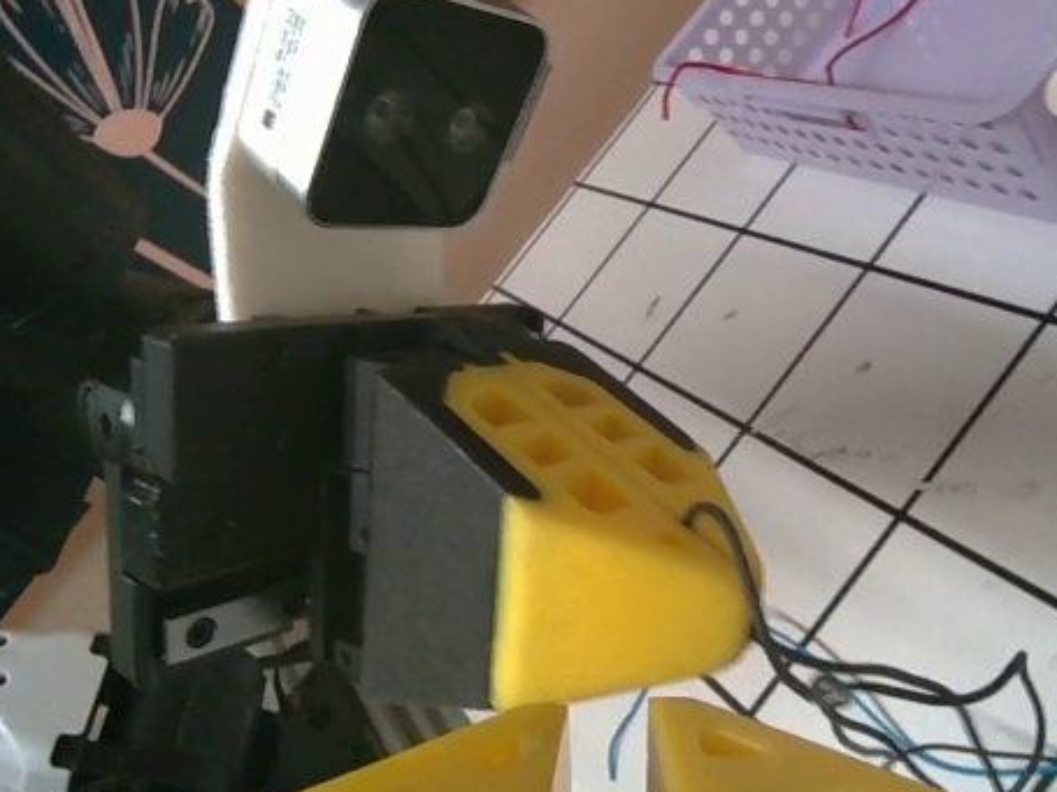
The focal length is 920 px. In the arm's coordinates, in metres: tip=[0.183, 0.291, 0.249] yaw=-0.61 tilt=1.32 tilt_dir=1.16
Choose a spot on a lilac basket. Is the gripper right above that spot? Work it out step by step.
Lilac basket: at (932, 108)
Going straight down, the gripper lands: below the picture
Offset right in the picture ~ 0.055 m
Offset up in the picture ~ 0.292 m
Picture right, in the arm's axes = (cos(yaw), sin(yaw)) = (cos(-0.61), sin(-0.61)) = (0.820, -0.573)
Picture up, in the arm's axes = (-sin(yaw), cos(yaw)) = (0.573, 0.820)
Move = offset right * picture right + offset up * picture up = 0.055 * (0.820, -0.573) + 0.292 * (0.573, 0.820) = (0.212, 0.208) m
Target = tip + move = (0.183, 0.291) + (0.212, 0.208) = (0.395, 0.499) m
Length of the move = sqrt(0.212**2 + 0.208**2) = 0.297 m
Lined up (within 0.02 m)? 0.297 >= 0.02, so no
